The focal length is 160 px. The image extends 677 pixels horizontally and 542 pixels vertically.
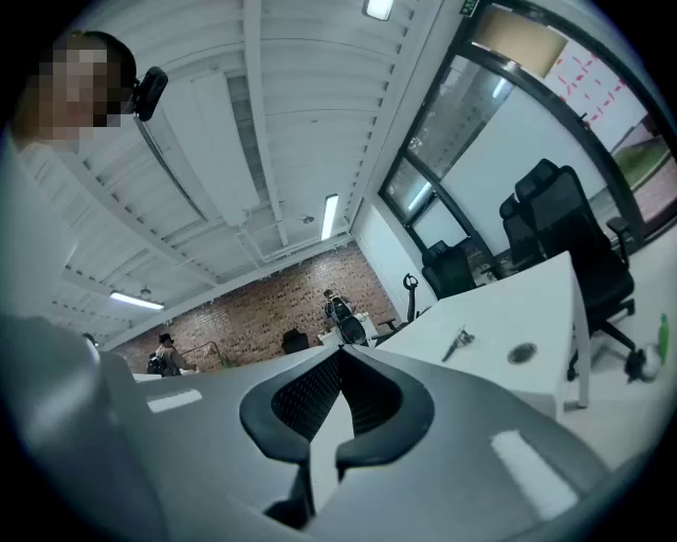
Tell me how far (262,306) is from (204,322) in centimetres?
134.9

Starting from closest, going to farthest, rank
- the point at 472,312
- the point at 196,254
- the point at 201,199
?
the point at 472,312 → the point at 201,199 → the point at 196,254

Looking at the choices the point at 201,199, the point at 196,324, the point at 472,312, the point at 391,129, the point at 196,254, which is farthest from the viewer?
the point at 196,324

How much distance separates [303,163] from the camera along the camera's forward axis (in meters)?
1.79

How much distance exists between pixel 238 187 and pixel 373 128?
186.6cm

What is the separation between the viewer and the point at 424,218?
2156 mm

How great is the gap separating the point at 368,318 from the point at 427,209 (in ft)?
6.62

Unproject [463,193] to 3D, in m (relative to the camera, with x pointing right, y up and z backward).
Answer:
(1.472, 0.867, -1.496)

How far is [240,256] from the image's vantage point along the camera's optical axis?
2807 millimetres

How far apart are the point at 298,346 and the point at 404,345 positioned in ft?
7.53

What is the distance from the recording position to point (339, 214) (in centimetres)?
328.5

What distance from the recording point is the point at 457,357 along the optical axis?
32.7cm

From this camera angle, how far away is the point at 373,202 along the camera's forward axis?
266.4 cm

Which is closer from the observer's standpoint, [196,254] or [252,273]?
[196,254]

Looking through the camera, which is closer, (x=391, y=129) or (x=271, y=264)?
(x=391, y=129)

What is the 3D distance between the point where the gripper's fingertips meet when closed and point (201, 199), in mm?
1877

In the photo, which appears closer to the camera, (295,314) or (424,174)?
(424,174)

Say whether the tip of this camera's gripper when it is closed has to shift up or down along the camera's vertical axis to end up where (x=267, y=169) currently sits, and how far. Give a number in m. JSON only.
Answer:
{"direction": "up", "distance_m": 1.079}

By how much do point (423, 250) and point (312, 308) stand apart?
228.4 cm

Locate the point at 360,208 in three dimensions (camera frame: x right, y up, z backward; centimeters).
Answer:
(41.5, 117.3, -306.0)

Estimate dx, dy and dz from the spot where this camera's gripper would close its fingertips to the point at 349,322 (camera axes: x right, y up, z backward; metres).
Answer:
(0.154, -0.760, -2.122)

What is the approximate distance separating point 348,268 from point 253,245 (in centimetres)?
201.3

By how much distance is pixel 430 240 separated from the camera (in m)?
2.22

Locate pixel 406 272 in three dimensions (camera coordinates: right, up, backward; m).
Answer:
(1.146, -0.105, -2.582)

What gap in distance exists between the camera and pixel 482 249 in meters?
1.50

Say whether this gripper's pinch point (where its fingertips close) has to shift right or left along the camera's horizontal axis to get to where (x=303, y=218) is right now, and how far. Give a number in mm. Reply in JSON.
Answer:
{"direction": "left", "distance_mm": 556}

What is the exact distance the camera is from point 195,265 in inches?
87.72
